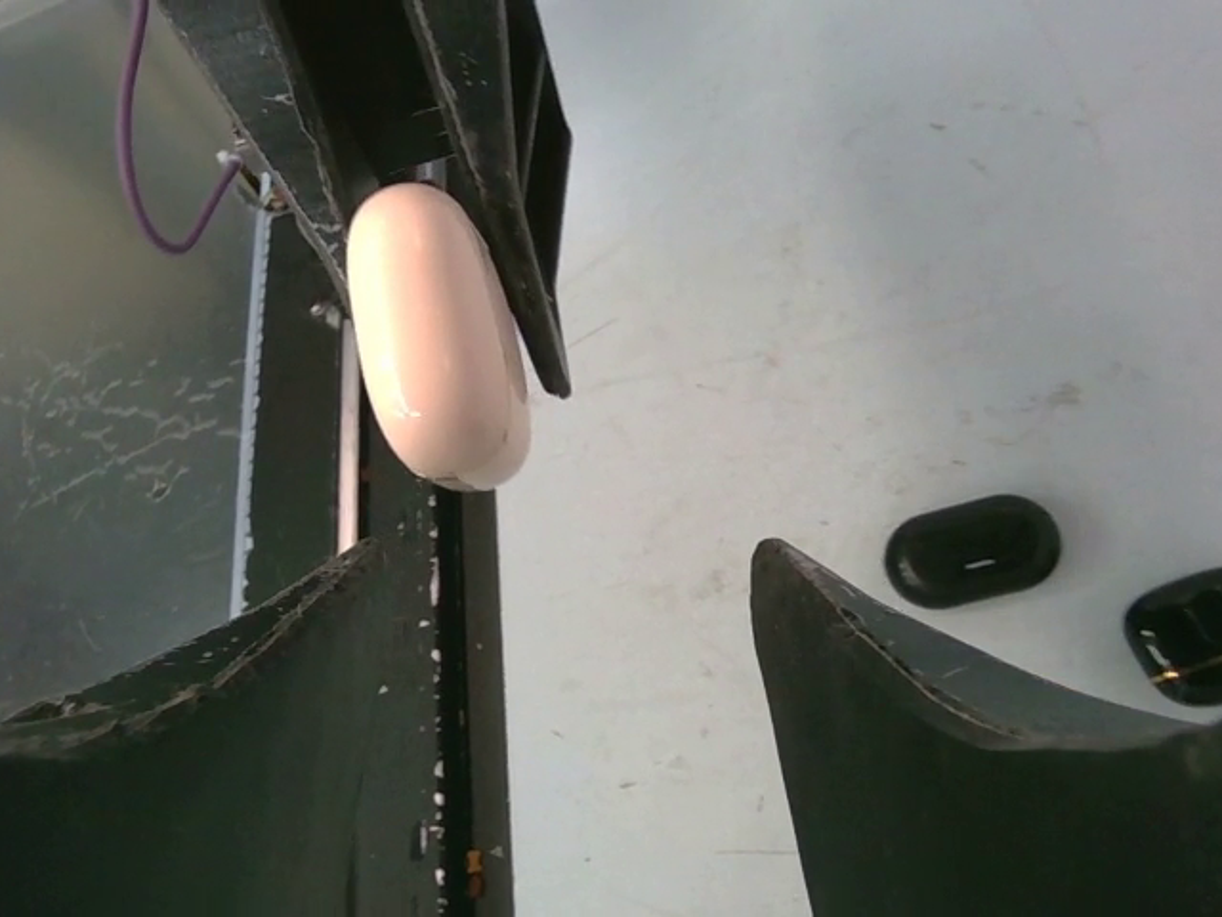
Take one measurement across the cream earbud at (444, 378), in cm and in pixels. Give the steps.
Physical size ≈ 5.4 cm
Edges: (401, 183), (468, 487)
Apparent size = √((468 - 401)² + (487 - 183)²) = 311 px
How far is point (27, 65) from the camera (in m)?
0.71
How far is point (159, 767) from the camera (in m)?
0.07
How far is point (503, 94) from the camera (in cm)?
15.0
